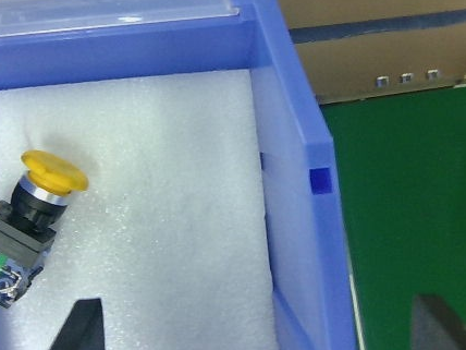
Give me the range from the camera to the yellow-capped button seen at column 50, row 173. ~0.26 m
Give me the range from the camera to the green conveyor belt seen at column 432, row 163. ~0.26 m
